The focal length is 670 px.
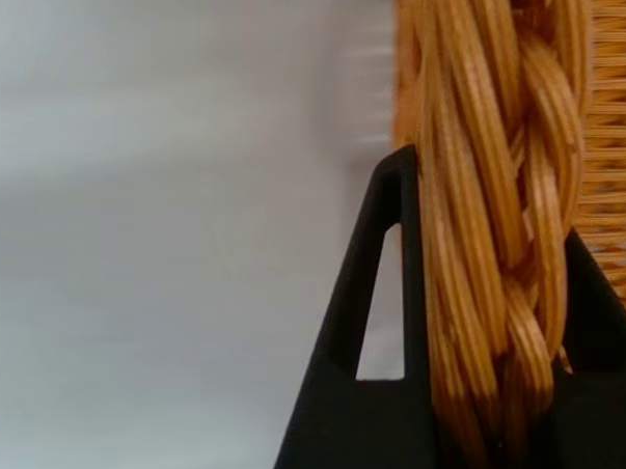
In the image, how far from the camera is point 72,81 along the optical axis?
0.524 feet

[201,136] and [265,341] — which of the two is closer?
[201,136]

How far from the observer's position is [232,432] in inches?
8.32

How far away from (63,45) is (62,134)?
0.82 inches

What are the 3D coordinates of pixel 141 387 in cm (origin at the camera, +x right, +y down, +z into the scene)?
(-4.6, 4.2, 19.7)

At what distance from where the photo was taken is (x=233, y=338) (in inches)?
7.78

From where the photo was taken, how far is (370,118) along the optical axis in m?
0.180

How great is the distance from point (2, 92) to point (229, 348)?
88 millimetres

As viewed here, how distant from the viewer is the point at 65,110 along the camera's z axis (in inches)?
6.38

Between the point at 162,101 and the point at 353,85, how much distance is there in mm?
48

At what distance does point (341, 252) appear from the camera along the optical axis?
19.6 centimetres

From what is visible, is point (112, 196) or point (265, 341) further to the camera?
point (265, 341)

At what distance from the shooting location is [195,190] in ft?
0.581

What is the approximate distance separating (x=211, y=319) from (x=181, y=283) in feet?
0.046

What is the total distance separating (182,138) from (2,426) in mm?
91

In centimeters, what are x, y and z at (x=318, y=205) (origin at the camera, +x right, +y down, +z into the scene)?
(0.2, -0.8, 18.7)

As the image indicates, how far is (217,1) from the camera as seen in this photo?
0.521 ft

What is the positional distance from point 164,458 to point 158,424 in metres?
0.013

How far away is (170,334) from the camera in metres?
0.193

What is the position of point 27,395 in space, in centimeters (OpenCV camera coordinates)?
(-7.4, 4.2, 19.0)
